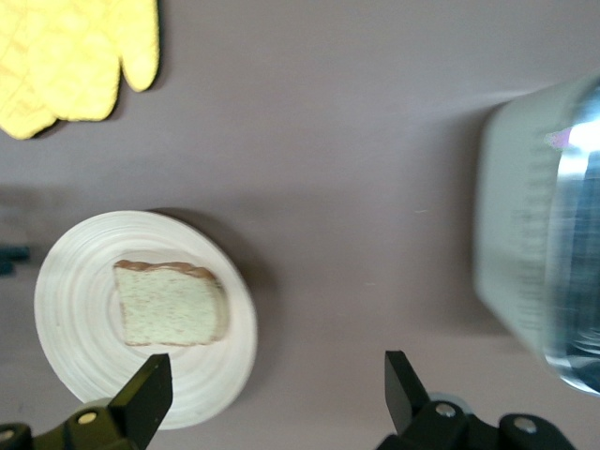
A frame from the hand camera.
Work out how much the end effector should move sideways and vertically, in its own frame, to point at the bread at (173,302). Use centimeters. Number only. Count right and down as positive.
[-15, 7]

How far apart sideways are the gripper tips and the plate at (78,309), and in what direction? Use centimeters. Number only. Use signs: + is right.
-29

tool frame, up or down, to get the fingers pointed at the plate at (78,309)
down

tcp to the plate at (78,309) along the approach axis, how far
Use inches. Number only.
13

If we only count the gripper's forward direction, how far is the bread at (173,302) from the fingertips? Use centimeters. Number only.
30

